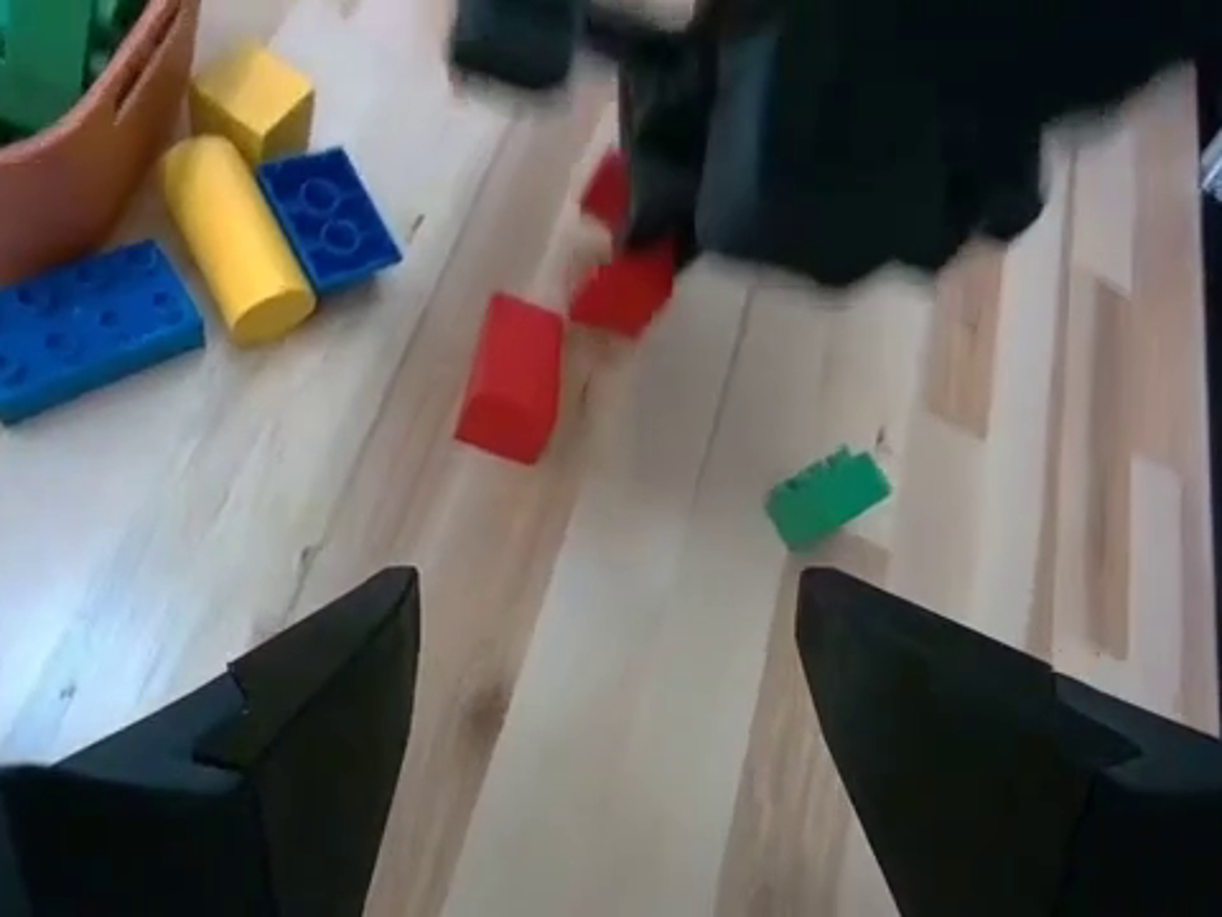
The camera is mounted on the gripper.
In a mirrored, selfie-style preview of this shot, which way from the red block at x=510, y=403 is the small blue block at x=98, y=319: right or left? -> right
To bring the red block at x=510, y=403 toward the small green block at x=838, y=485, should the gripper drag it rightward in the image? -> yes
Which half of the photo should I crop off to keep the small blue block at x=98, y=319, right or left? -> right
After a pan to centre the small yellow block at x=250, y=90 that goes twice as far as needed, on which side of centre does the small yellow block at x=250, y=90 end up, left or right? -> right
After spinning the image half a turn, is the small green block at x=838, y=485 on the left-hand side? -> yes
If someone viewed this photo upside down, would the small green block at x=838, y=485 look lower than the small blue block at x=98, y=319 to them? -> no
